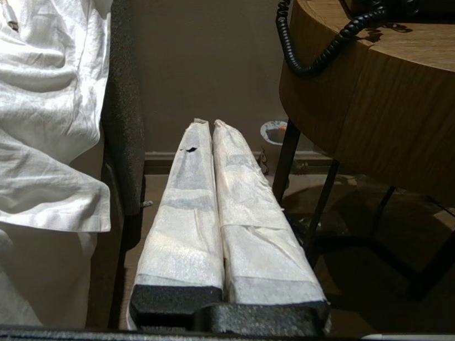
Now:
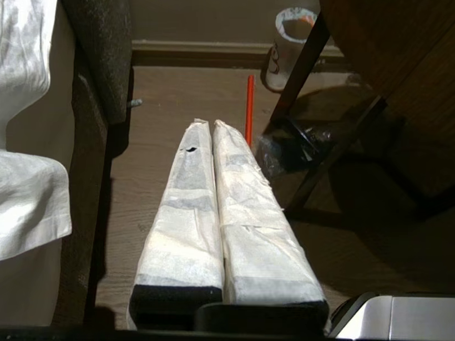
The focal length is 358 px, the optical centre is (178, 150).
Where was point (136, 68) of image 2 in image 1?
[147, 176]
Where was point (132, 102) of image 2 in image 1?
[144, 203]
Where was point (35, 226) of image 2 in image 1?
[88, 217]
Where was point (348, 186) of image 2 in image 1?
[344, 268]
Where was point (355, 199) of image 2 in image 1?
[353, 281]
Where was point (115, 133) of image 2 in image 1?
[129, 224]
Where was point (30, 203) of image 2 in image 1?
[88, 198]
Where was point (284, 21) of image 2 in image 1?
[268, 130]
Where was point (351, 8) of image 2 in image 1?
[298, 98]
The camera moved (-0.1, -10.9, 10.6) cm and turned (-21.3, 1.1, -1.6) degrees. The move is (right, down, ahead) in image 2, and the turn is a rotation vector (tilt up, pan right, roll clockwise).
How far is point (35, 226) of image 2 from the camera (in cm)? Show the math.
Same point in image 1: (88, 217)
Lens distortion: small
Without the rotation = (88, 217) rotated by (21.3, -1.1, 1.6) degrees = (80, 80)
Disparity in y = 80 - 226 = -146 px
Pixels from centre = 80 - 150 = -70 px
Depth = (focal length × move down - pixels from centre × move ahead) / disparity = (358 × (-10.9) - (-70) × 10.6) / (-146) = (-3902.2 - (-742)) / (-146) = -3160.2 / (-146) = 21.6 cm
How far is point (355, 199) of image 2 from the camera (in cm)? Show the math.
Same point in image 1: (353, 281)
Lens distortion: small
Without the rotation = (353, 281) rotated by (21.3, -1.1, 1.6) degrees = (332, 146)
Disparity in y = 146 - 199 = -53 px
Pixels from centre = 146 - 150 = -4 px
Depth = (focal length × move down - pixels from centre × move ahead) / disparity = (358 × (-10.9) - (-4) × 10.6) / (-53) = (-3902.2 - (-42.4)) / (-53) = -3859.8 / (-53) = 72.8 cm
